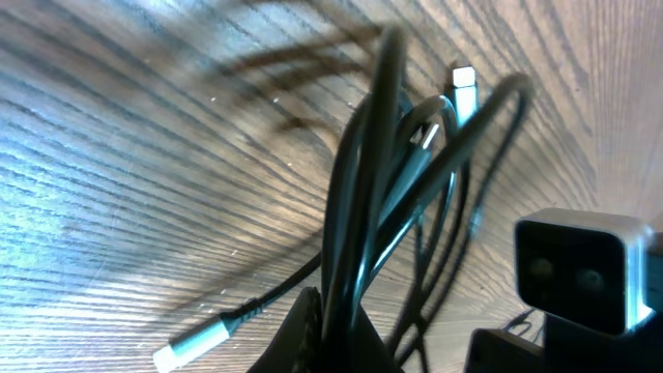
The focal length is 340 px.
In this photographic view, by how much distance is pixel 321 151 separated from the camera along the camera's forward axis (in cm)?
12.9

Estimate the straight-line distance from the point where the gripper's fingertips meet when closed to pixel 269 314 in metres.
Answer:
0.09

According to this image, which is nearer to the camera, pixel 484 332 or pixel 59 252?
pixel 59 252

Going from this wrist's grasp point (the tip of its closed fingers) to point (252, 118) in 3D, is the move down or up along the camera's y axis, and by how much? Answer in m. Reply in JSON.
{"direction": "up", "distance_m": 0.056}

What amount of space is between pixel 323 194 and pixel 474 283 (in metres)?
0.25

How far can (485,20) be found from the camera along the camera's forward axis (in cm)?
13.4

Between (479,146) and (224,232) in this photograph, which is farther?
(479,146)

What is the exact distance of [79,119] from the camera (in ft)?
0.27

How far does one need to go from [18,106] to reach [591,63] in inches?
10.29

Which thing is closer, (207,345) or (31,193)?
(31,193)

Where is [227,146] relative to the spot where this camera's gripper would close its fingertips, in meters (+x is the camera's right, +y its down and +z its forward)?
(-0.033, -0.047, 0.013)

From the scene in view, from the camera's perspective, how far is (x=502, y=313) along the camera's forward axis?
18.45 inches

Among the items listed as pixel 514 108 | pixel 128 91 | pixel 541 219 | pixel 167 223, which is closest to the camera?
pixel 128 91

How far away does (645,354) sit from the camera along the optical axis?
0.13 m

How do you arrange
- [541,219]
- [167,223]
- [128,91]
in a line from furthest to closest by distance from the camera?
[541,219], [167,223], [128,91]

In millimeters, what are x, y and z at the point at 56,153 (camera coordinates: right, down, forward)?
(-70, -8, 84)

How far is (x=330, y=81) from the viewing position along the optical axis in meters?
0.11

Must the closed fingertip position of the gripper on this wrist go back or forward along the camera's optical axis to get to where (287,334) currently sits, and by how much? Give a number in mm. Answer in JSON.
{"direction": "back", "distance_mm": 29}

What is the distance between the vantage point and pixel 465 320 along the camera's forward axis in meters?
0.39

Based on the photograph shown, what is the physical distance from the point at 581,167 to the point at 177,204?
328mm

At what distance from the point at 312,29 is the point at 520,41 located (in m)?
0.11

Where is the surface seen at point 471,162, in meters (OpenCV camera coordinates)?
(0.079, -0.014, 0.192)

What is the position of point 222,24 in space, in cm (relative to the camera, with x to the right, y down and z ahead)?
(-2.9, -4.2, 8.7)

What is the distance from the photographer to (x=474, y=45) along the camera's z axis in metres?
0.14

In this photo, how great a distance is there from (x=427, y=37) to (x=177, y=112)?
0.09m

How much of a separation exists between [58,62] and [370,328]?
0.294 feet

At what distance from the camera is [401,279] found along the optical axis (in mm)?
232
